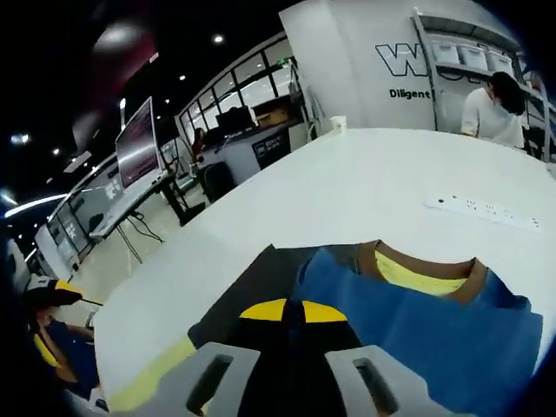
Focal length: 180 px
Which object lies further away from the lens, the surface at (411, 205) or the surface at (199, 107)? Between the surface at (411, 205) and the surface at (199, 107), the one lying at greater depth is the surface at (199, 107).
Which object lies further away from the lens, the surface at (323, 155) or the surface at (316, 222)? Between the surface at (323, 155) and the surface at (316, 222), the one lying at greater depth is the surface at (323, 155).
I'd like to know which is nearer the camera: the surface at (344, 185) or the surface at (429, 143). Of the surface at (344, 185) and the surface at (429, 143), the one in front from the camera's view is the surface at (344, 185).
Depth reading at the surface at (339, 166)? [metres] The estimated depth of the surface at (339, 166) from the camera is 0.422 m.
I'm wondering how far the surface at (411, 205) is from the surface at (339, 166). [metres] A straight line from the surface at (339, 166) to the surface at (411, 205) would be 0.225 m long.
